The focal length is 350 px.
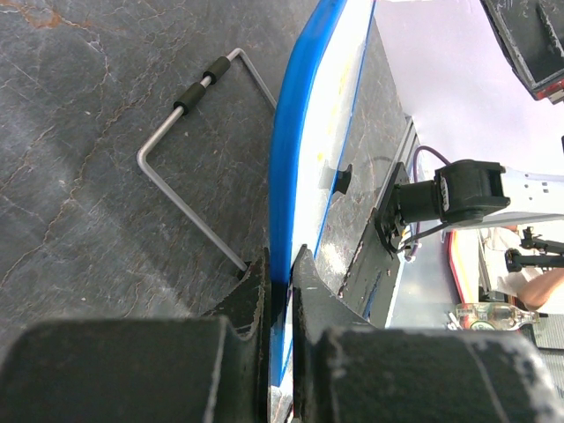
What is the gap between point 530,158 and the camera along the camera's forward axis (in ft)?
2.430

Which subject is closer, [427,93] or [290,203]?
[290,203]

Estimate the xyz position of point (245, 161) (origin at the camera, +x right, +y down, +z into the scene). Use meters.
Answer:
(-0.034, -0.040, 0.276)

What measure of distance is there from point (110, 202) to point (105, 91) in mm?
61

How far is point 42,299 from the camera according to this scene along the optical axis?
0.149m

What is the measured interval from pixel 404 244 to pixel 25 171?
502 mm

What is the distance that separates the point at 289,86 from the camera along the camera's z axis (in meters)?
0.083

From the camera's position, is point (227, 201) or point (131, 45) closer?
point (131, 45)

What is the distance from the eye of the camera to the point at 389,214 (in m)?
0.511

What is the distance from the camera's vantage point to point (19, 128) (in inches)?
5.95

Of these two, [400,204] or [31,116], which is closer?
[31,116]

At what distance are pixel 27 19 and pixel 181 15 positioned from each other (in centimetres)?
10.5

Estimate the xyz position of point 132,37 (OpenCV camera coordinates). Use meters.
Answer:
(-0.093, -0.105, 0.206)

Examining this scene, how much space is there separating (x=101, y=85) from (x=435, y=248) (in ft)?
2.479

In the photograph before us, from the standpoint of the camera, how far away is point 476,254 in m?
1.138

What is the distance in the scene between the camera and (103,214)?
6.95 inches

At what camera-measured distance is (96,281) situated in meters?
0.169

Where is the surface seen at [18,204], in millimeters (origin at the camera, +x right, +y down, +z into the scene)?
(-116, -4, 147)

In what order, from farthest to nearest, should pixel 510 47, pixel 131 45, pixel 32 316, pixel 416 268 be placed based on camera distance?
pixel 416 268, pixel 510 47, pixel 131 45, pixel 32 316

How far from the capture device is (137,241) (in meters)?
0.190

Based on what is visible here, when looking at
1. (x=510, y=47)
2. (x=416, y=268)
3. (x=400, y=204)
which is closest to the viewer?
(x=510, y=47)

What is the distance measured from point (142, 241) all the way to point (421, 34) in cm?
69.2
